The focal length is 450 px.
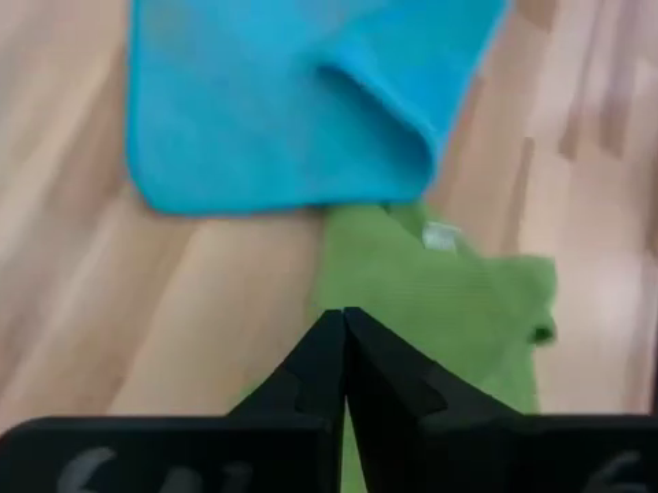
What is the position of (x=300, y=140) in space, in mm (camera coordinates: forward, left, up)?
(264, 17, 63)

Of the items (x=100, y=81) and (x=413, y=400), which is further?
(x=100, y=81)

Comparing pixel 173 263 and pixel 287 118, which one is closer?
pixel 173 263

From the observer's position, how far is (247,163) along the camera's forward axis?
24.9 cm

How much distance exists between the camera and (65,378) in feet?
0.638

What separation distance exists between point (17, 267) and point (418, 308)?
0.200 meters

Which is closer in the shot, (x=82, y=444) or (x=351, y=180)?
(x=82, y=444)

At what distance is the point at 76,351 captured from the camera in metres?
0.199

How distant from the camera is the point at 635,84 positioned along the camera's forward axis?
38.9 cm

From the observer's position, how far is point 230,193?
24.2 cm

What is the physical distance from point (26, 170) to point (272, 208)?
12.5cm

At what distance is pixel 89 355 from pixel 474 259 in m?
0.212

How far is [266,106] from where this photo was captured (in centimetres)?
26.1

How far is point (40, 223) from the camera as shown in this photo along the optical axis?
0.205 m

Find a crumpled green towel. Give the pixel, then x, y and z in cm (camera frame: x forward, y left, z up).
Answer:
(446, 329), at (24.5, -6.3, -4.5)

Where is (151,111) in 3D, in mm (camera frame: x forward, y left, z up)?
(236, 97, 74)

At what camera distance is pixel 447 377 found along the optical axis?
71 millimetres

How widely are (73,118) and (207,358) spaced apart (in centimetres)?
14.2
